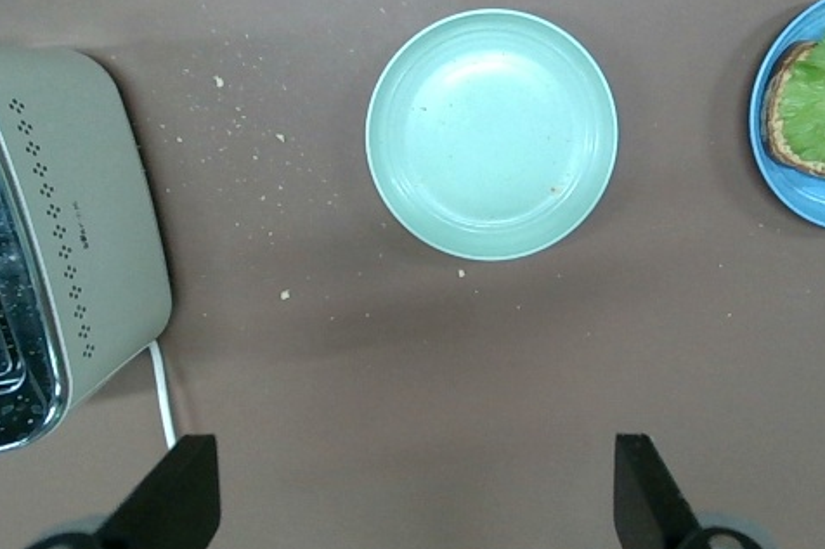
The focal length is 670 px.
### Suppose the toaster gets bumped rightward in the photo. Does that move it toward the centre?
yes

### After giving the photo a quarter turn to the left, is the gripper above or below the toaster?
above

